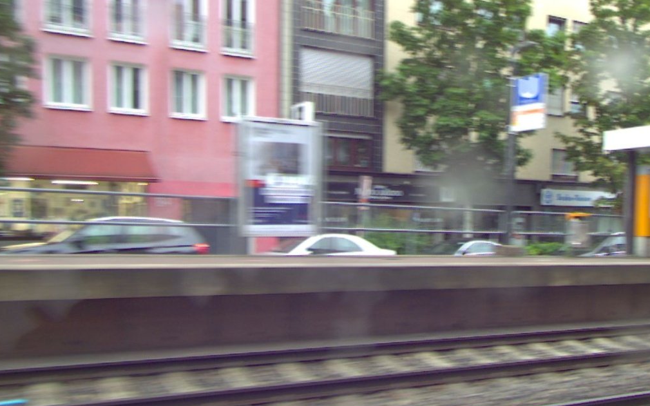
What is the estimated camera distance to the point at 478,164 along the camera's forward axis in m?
21.1

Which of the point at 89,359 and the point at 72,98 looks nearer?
the point at 89,359

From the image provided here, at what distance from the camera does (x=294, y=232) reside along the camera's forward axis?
1060 centimetres

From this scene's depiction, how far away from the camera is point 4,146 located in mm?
14852

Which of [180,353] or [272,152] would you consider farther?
[272,152]

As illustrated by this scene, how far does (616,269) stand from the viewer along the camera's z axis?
1103 cm

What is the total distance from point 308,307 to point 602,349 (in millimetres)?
3987

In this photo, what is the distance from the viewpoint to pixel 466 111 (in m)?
21.6

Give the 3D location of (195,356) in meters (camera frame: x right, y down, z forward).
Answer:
(-1.44, 1.64, 7.03)

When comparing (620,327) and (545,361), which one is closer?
(545,361)

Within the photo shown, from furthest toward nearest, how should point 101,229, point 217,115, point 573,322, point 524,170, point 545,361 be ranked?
point 524,170, point 217,115, point 573,322, point 101,229, point 545,361

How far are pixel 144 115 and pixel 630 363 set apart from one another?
15.9 m

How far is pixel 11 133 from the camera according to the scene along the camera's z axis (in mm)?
14999

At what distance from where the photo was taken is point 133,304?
811cm

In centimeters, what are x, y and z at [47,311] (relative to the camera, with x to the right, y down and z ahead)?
(-333, 126, 765)

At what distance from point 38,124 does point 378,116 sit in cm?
1138

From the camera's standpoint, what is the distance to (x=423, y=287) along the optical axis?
1008cm

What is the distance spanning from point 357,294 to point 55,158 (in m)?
11.8

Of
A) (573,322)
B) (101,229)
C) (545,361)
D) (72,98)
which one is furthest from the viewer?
(72,98)

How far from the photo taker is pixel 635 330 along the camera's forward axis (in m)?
10.2

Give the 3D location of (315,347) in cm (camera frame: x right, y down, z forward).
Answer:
(-14, 201, 908)

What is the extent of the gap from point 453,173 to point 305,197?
1525cm

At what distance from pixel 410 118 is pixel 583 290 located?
36.4 ft
